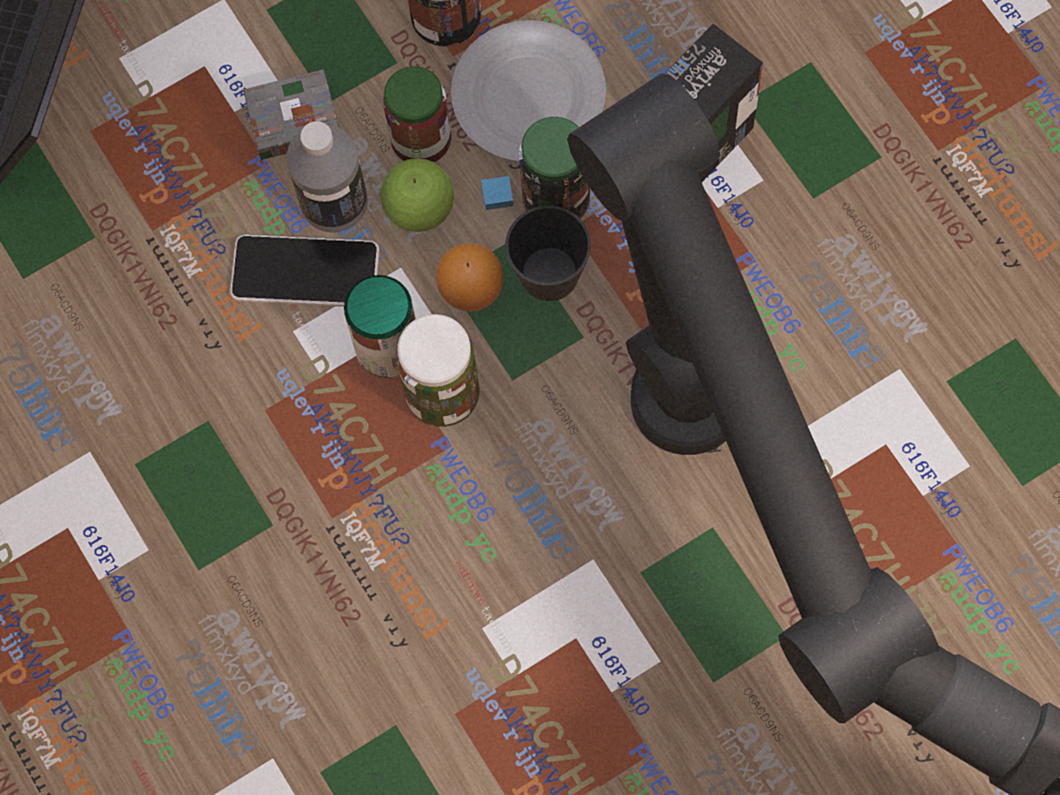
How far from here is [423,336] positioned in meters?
2.25

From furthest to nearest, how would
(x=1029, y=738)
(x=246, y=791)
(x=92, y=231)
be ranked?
(x=92, y=231)
(x=246, y=791)
(x=1029, y=738)

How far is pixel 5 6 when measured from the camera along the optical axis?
250.8cm

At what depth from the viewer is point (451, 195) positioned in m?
2.40

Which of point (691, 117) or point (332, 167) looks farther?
point (332, 167)

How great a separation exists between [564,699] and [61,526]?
52.3cm

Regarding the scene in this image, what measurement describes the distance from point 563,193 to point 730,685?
1.655 feet

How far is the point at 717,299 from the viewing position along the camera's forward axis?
1895 mm

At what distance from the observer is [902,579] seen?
2303 mm

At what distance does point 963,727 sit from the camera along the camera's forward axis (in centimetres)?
184.4

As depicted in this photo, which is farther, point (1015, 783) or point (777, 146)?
point (777, 146)

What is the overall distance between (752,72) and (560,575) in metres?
0.52

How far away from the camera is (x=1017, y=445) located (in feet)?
7.68

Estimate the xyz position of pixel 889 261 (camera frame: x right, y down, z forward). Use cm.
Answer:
(36.3, -13.7, 240.5)

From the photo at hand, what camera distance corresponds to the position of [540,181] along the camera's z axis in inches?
91.28

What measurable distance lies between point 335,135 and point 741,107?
1.320 feet

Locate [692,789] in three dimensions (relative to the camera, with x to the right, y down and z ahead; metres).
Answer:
(0.153, 0.369, 2.246)
